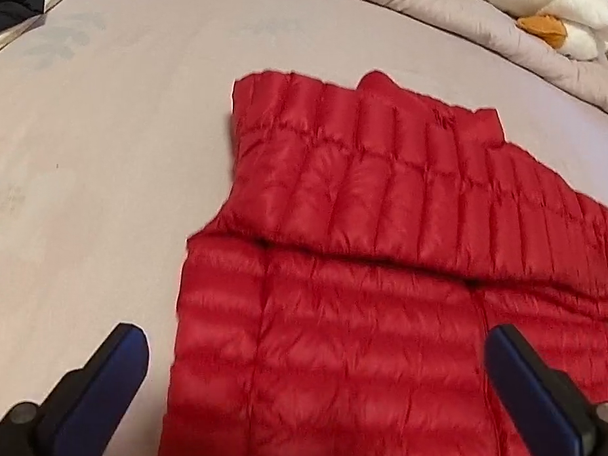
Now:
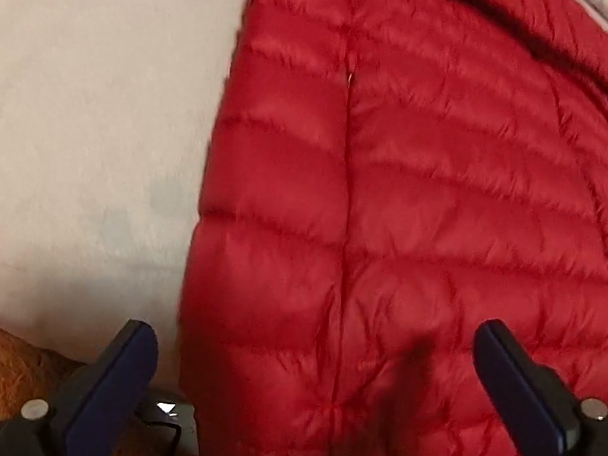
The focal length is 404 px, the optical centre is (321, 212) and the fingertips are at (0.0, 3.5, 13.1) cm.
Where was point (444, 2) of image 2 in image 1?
[364, 276]
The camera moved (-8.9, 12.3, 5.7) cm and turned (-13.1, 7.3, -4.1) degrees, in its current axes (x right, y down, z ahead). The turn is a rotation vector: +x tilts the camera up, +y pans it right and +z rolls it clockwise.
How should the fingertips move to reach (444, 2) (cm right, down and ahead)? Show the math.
In image 1: (364, 276)
Lens distortion: too large to triangulate
Depth by eye ≈ 23.2 cm
Right of the camera ≈ 8.1 cm
Down from the camera ≈ -13.9 cm
From the fingertips = (right, down, depth) - fingertips = (8.1, -13.9, 23.2) - (0.0, 3.5, 13.1) = (8.1, -17.4, 10.1) cm
Between the fingers? no
